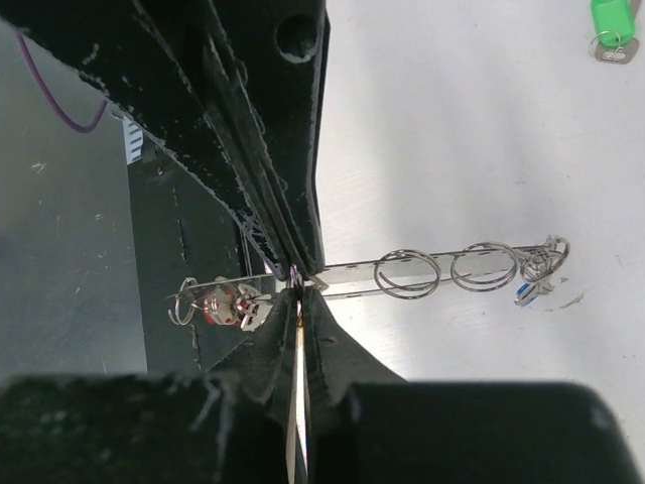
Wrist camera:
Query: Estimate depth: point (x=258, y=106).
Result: 88 millimetres from the camera.
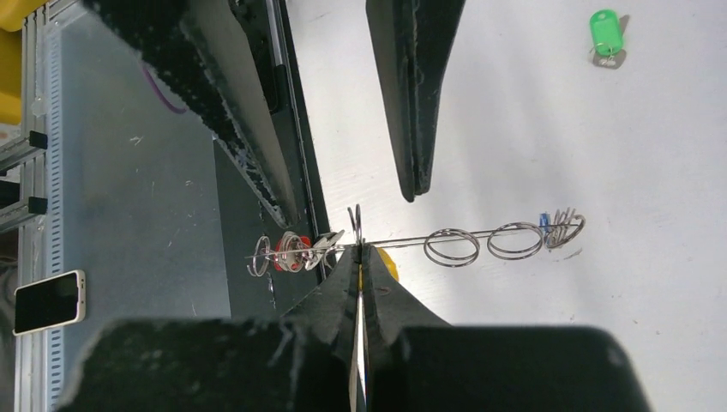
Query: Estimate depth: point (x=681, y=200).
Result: 311 millimetres from the camera.
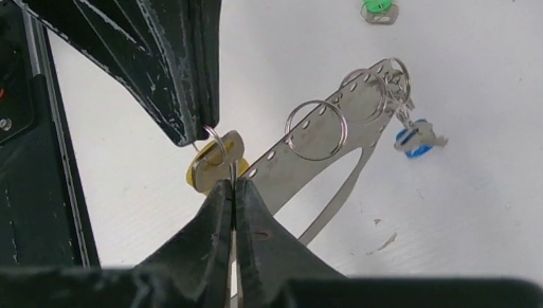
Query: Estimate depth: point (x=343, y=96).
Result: 182 millimetres from the camera.
